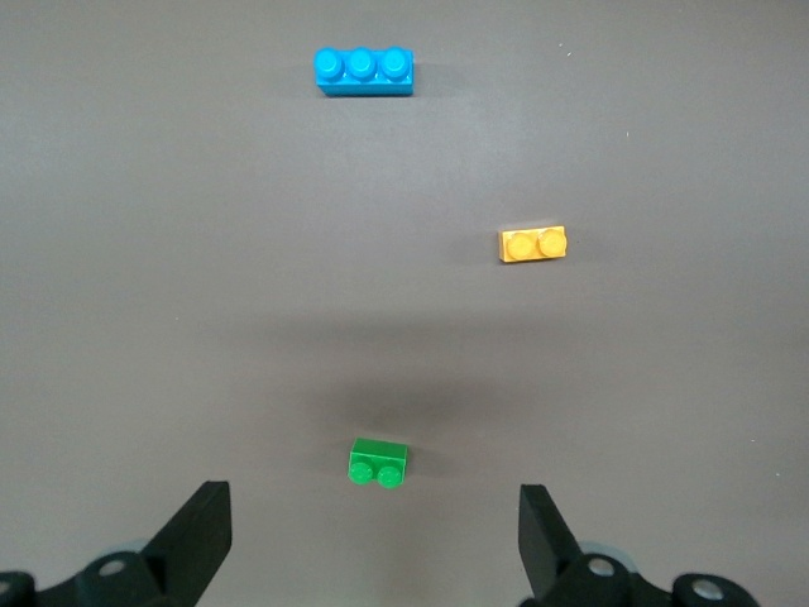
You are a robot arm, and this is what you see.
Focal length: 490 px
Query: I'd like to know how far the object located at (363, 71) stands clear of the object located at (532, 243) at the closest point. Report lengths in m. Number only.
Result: 0.163
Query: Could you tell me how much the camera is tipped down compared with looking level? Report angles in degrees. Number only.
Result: 79
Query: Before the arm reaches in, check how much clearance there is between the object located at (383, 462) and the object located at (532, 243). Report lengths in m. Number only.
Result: 0.243
